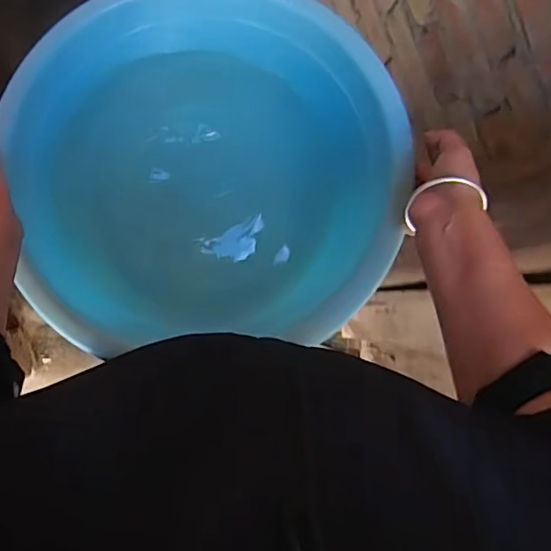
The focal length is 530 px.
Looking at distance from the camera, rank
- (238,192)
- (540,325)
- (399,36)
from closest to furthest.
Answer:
(540,325)
(238,192)
(399,36)

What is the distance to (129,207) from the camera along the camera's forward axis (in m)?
0.621

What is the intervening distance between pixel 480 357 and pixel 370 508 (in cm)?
22.7

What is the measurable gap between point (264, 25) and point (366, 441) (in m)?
0.506

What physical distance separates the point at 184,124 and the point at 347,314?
0.967 feet

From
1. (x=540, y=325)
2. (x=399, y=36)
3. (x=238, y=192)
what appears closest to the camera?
(x=540, y=325)

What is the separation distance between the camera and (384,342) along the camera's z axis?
1093 millimetres

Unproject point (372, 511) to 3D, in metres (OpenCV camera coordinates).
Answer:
(0.033, 0.084, 0.215)

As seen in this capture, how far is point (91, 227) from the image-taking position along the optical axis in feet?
1.968

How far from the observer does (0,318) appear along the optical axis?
40.4cm

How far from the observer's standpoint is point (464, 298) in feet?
1.412

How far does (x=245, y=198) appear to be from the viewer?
654mm

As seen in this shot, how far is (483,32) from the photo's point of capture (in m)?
0.710

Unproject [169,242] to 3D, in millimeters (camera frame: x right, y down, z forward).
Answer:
(-133, -43, 644)

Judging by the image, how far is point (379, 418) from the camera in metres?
0.228

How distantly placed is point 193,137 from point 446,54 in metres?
0.400

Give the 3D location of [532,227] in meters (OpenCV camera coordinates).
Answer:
(0.240, -0.051, 0.559)

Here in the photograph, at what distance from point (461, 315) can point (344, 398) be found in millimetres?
220

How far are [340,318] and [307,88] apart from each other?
0.868 ft

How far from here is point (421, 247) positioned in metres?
0.475

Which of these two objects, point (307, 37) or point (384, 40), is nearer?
point (307, 37)

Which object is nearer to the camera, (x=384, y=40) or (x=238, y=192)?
(x=238, y=192)

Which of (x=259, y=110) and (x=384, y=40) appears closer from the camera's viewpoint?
(x=259, y=110)
